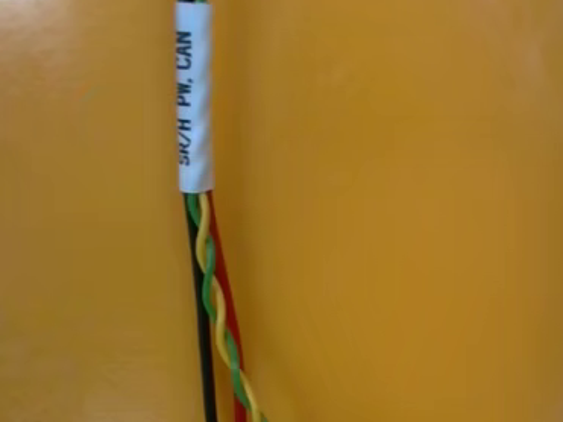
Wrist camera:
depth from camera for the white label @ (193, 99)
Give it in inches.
3.0 inches

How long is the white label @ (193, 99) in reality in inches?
0.9 inches

